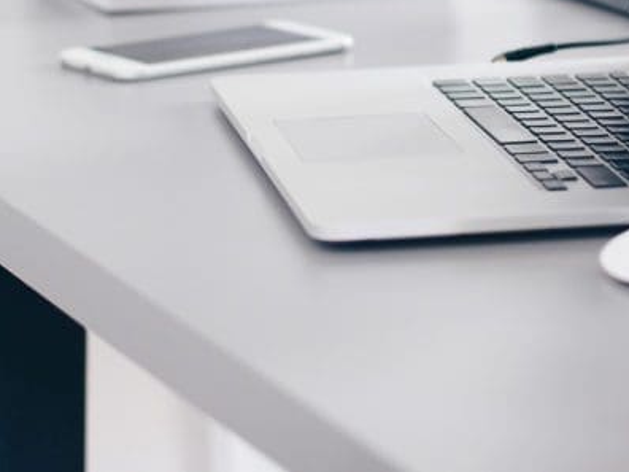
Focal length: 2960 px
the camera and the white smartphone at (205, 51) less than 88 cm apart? Nope
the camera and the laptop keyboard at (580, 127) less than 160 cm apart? Yep
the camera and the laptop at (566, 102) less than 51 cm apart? Nope
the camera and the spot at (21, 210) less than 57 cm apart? Nope
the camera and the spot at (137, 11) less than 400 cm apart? Yep
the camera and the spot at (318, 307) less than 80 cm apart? Nope
